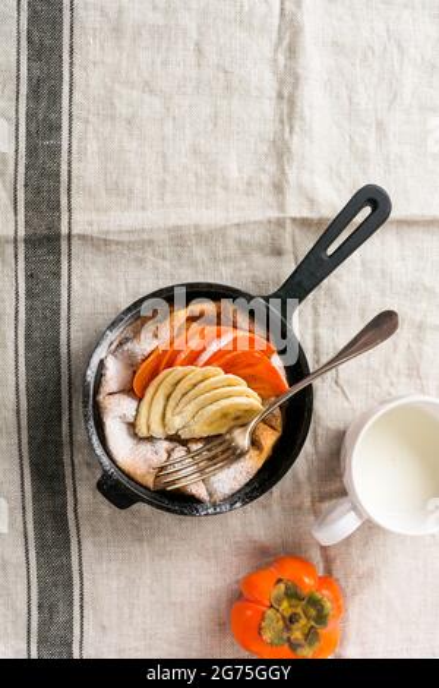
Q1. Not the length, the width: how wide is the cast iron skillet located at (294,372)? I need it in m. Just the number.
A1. 0.140

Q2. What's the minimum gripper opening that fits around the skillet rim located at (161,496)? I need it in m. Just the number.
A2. 0.156

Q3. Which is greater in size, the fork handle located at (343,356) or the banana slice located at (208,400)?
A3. fork handle

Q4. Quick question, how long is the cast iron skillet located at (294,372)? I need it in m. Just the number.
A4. 0.283

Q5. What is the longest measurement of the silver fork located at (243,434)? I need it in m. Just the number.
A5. 0.200

